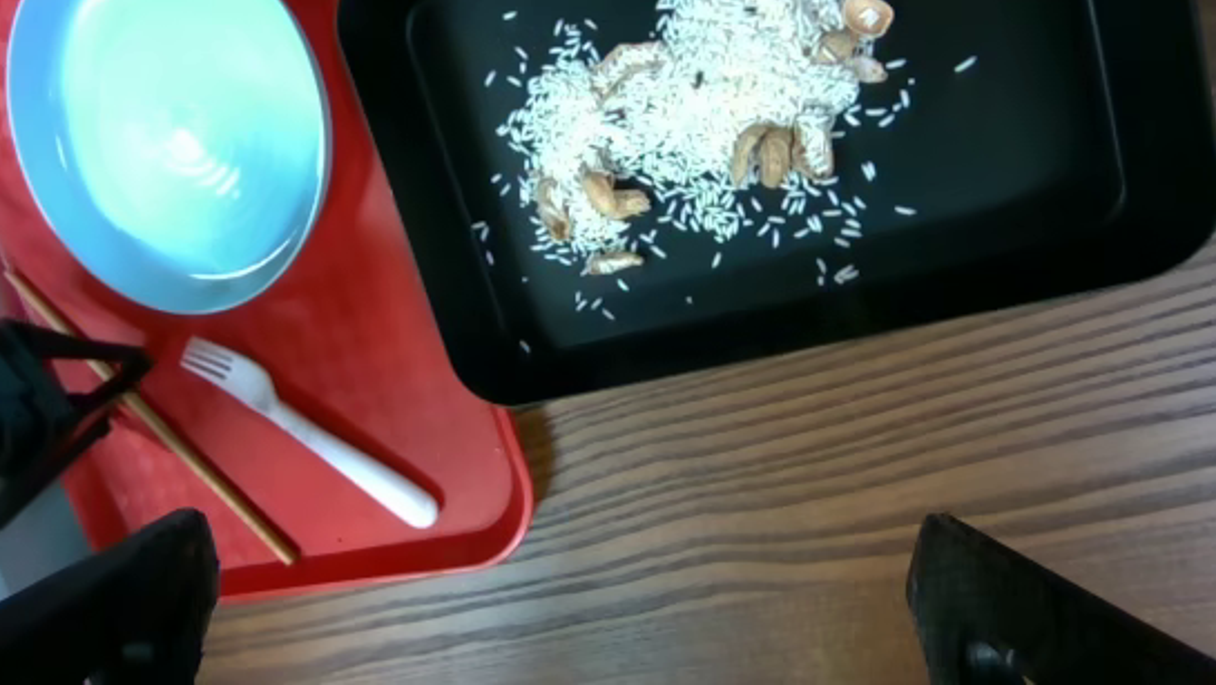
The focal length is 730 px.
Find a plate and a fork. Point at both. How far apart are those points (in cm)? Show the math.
Plate: pixel (168, 105), depth ~ 35.7 cm
Fork: pixel (300, 429), depth ~ 37.8 cm
Difference across the image ~ 17.5 cm
Depth difference = 37.8 - 35.7 = 2.1 cm
Distance = sqrt(difference across the image**2 + depth difference**2) = sqrt(17.5**2 + 2.1**2) = 17.6 cm
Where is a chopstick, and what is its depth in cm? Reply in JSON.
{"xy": [192, 460], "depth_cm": 41.0}
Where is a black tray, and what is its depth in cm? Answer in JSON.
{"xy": [1152, 217], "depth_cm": 24.4}
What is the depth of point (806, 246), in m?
0.289
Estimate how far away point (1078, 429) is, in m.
0.280
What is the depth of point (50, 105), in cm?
37.3
